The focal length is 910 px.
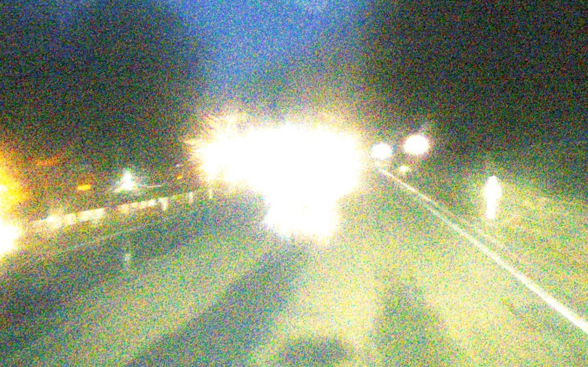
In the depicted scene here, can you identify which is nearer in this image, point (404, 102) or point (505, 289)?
point (505, 289)

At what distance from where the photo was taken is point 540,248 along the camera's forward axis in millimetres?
14145

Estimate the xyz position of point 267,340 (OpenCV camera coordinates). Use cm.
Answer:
(-21, 124, 768)

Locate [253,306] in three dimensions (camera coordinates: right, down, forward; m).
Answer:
(-0.40, 1.19, 9.42)

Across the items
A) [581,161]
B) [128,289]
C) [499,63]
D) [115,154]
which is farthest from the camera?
[499,63]

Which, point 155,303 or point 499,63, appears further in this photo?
point 499,63

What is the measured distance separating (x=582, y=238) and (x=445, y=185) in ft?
153

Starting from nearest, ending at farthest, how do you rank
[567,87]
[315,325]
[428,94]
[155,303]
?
[315,325] < [155,303] < [567,87] < [428,94]

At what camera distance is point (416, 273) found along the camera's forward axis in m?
12.3

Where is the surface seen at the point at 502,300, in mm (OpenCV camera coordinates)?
(2272, 1225, 9858)

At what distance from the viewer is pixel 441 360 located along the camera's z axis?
23.0 feet

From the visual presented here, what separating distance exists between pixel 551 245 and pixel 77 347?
887 cm

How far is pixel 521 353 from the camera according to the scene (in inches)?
281

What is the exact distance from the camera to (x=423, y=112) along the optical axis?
196 feet

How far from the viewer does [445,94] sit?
5932cm

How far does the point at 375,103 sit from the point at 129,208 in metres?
39.2

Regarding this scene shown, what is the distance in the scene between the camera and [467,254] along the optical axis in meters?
14.6

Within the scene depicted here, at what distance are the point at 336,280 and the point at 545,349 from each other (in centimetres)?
453

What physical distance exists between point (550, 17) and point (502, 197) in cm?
786

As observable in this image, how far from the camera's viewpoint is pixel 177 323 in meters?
8.78

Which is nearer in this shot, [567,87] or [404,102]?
[567,87]

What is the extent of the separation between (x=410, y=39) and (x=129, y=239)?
4040 cm

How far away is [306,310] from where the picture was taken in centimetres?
907
